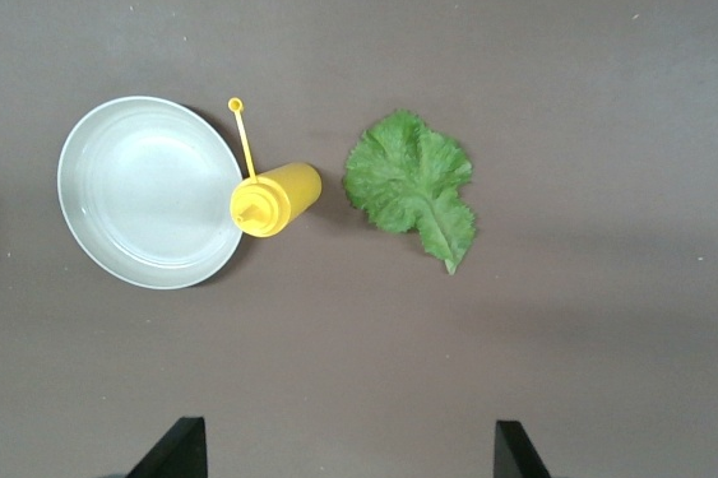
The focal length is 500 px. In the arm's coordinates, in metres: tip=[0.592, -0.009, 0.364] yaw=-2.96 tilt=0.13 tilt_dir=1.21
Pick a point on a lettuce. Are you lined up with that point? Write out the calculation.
Lettuce: pixel (407, 170)
Where the gripper would land: (395, 235)
Gap right in the picture ≈ 0.012 m
Gap up in the picture ≈ 0.064 m
Picture right, in the arm's axes = (cos(yaw), sin(yaw)) = (cos(-2.96), sin(-2.96)) = (-0.984, -0.181)
Picture up, in the arm's axes = (-sin(yaw), cos(yaw)) = (0.181, -0.984)
Move = gap right × picture right + gap up × picture up = 0.012 × (-0.984, -0.181) + 0.064 × (0.181, -0.984) = (0.000, -0.065) m
Goal = tip + move = (0.592, -0.009) + (0.000, -0.065) = (0.592, -0.074) m
Length of the move = √(0.000² + (-0.065)²) = 0.065 m
Lined up (within 0.02 m)? 0.065 ≥ 0.02, so no
